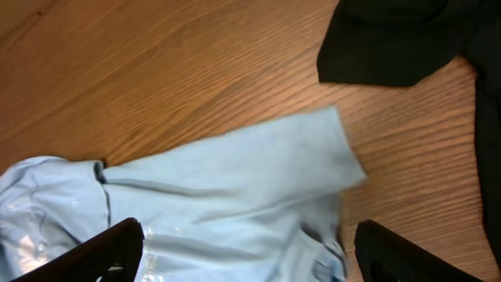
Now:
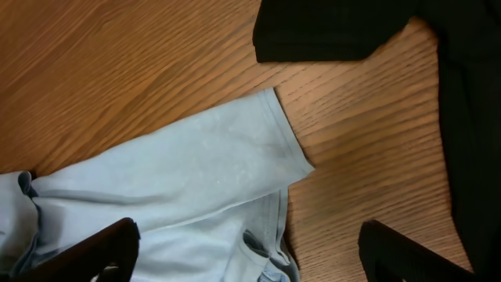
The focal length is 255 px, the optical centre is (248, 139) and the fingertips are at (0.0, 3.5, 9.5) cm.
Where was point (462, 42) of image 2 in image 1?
[498, 78]
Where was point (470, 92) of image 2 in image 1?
out of view
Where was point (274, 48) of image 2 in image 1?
[335, 72]
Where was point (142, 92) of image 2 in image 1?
[211, 99]
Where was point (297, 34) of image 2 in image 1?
[356, 62]
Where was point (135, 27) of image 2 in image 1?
[211, 45]
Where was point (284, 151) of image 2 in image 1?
[339, 160]
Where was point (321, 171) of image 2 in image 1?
[367, 177]
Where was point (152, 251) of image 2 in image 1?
[211, 239]
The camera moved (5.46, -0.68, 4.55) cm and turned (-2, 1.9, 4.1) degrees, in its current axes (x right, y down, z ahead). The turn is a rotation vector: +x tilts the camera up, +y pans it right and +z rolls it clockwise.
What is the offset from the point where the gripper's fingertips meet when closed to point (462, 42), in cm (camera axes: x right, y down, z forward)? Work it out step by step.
Match in image 1: (498, 78)
Lens distortion: small, but the shift is too small to rely on once the turn is undone
Depth ≈ 18.3 cm
Right of the camera ≈ 15.6 cm
Down from the camera ≈ -7.1 cm
From the fingertips = (right, down, depth) - fingertips = (15.6, -7.1, 18.3) - (0.0, 3.5, 9.5) = (15.6, -10.6, 8.8) cm
Would the fingertips close on that exact spot? no
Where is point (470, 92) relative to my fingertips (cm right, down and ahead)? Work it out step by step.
Match in image 1: out of view, so can't triangulate
Depth ≈ 18.8 cm
Right of the camera ≈ 16.6 cm
Down from the camera ≈ -3.6 cm
From the fingertips = (right, down, depth) - fingertips = (16.6, -3.6, 18.8) - (0.0, 3.5, 9.5) = (16.6, -7.1, 9.3) cm
Would the fingertips close on that exact spot? no
